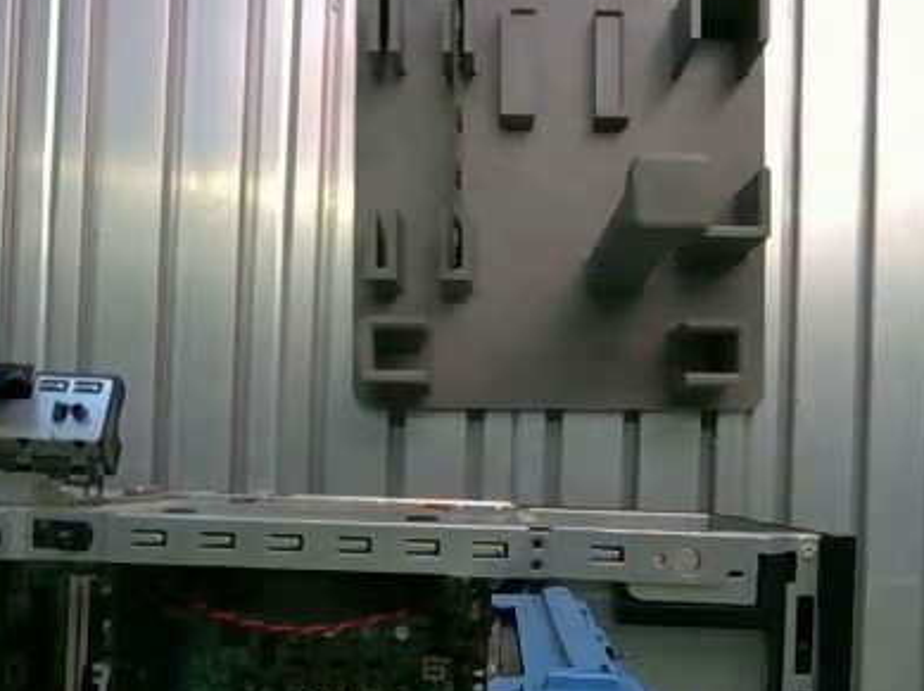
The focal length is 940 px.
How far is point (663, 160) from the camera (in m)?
0.335
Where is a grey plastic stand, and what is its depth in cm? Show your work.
Location: (566, 181)
Edge pixels: (357, 192), (768, 192)
Size in pixels = 768 - 357 = 411 px
Actual size ≈ 20.0 cm
Depth = focal length · actual size / size in pixels = 940 · 20.0 / 411 = 45.7 cm
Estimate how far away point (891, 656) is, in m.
0.485
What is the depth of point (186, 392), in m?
0.471
